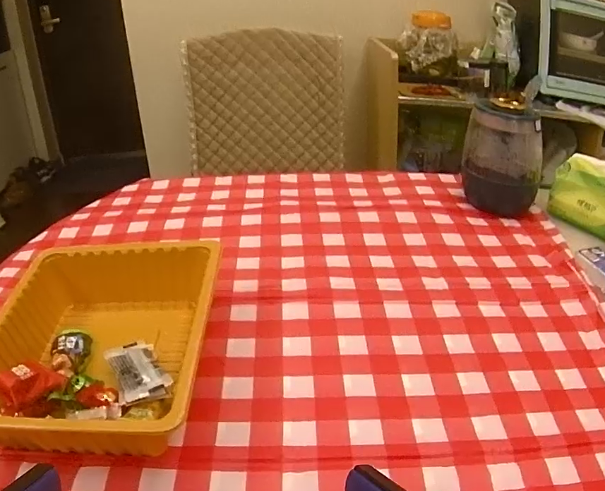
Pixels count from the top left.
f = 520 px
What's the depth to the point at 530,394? ~0.46 meters.
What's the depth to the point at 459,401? ~0.45 meters.
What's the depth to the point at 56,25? ~2.95 meters.
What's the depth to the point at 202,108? ~1.41 meters.
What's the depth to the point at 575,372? ~0.48 meters.
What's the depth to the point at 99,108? ~3.22 meters.
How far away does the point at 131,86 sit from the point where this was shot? ~3.13 meters.
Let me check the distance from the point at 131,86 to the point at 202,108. ~2.00 meters.
